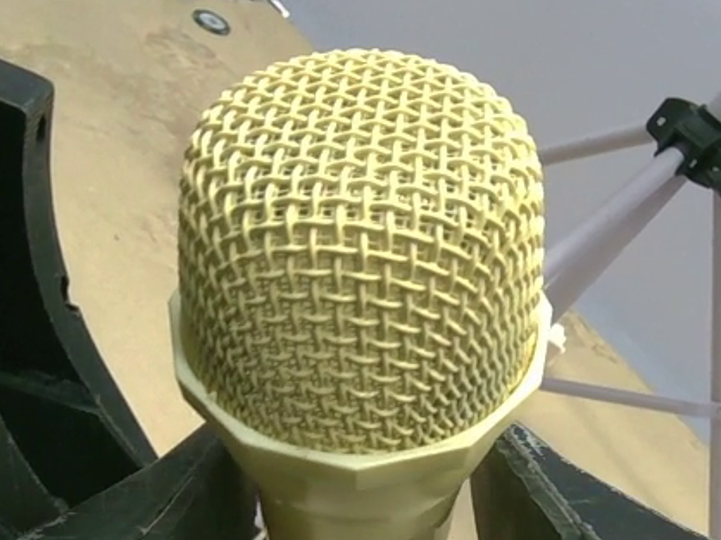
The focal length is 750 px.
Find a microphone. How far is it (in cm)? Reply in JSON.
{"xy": [363, 314], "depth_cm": 7.6}
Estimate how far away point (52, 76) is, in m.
0.567
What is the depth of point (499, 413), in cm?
9.0
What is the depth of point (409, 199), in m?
0.076
